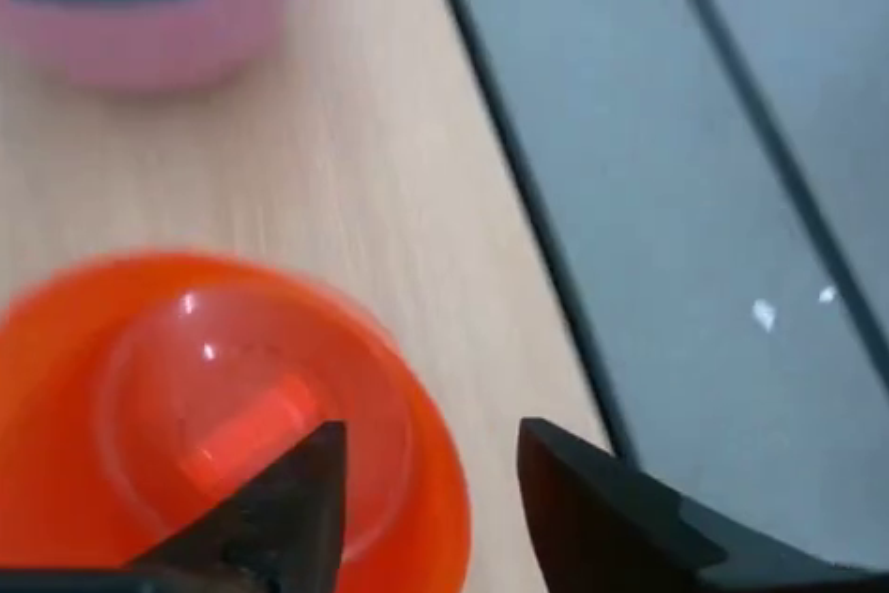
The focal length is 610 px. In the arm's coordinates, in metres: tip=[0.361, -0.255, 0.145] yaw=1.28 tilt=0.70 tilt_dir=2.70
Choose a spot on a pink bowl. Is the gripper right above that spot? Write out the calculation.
Pink bowl: at (141, 45)
Spot straight below the gripper: (366, 492)
Offset right in the image ~ -0.077 m
Offset up in the image ~ 0.129 m
Image right, in the arm's axes = (cos(yaw), sin(yaw)) = (cos(1.28), sin(1.28)) = (0.287, 0.958)
Image up, in the arm's axes = (-sin(yaw), cos(yaw)) = (-0.958, 0.287)
Move = offset right * image right + offset up * image up = -0.077 * (0.287, 0.958) + 0.129 * (-0.958, 0.287) = (-0.146, -0.037) m
Target = tip + move = (0.361, -0.255) + (-0.146, -0.037) = (0.215, -0.292) m
Length of the move = sqrt((-0.146)**2 + (-0.037)**2) = 0.151 m
Lined up (within 0.02 m)? 0.151 >= 0.02, so no
